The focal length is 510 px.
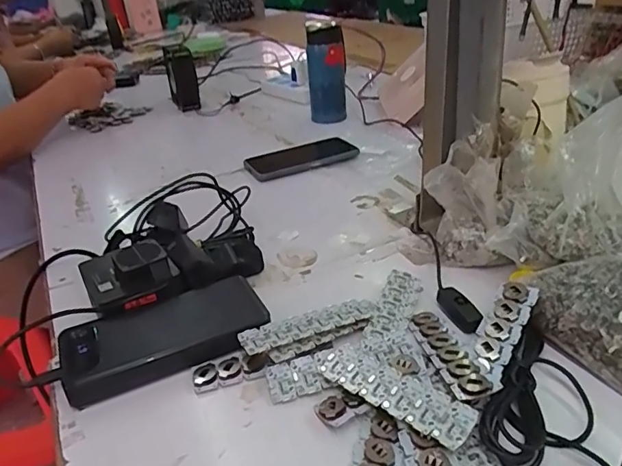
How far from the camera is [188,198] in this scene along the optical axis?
1.792 feet

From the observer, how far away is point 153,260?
0.44 m

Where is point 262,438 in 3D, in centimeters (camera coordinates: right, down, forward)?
(-3.1, 13.3, 32.9)

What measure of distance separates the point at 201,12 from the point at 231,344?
2230 millimetres

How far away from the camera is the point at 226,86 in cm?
113.3

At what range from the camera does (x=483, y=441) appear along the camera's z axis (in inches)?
11.92

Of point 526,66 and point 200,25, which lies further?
point 200,25

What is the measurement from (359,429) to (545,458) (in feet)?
0.36

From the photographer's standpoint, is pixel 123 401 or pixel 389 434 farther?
pixel 123 401

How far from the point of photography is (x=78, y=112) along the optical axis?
3.450 ft

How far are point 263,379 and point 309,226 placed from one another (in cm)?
25.0

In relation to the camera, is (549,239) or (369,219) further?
(369,219)

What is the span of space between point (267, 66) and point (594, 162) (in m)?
1.12

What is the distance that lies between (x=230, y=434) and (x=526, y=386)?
197 mm

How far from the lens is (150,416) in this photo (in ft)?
1.17

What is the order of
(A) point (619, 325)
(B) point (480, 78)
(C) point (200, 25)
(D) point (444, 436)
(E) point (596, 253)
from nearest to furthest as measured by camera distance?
1. (D) point (444, 436)
2. (A) point (619, 325)
3. (E) point (596, 253)
4. (B) point (480, 78)
5. (C) point (200, 25)

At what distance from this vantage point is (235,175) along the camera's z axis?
734 millimetres

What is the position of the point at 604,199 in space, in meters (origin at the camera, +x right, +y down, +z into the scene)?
(0.241, -0.028, 0.419)

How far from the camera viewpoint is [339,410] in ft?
1.09

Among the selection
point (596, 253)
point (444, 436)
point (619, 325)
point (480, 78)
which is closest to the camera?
point (444, 436)

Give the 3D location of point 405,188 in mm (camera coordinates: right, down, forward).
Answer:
(126, -59, 683)

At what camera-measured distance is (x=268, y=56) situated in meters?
1.41

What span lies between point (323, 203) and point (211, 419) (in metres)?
0.35
